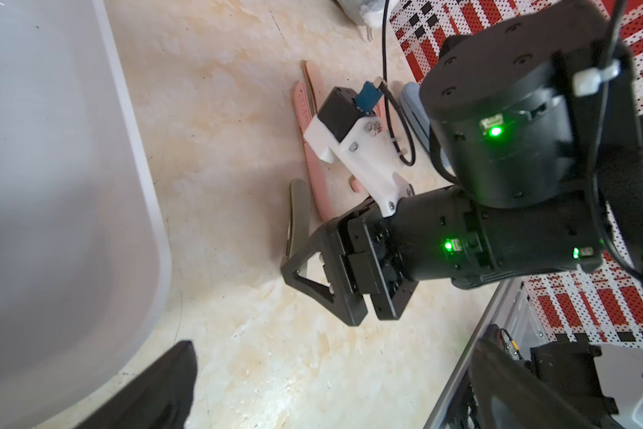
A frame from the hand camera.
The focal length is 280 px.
With respect to the gripper tips, the lateral displacement of the white oblong plastic box at pixel [47, 251] is sixteen centimetres to the left.
The white oblong plastic box at pixel [47, 251] has a depth from the camera of sixteen centimetres.
